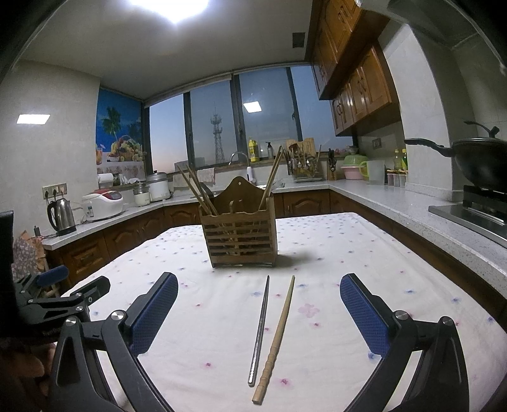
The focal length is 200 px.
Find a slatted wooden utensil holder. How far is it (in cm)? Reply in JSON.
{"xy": [241, 235], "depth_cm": 38.2}
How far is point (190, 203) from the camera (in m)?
1.563
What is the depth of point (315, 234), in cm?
52.8
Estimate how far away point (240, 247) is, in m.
0.391
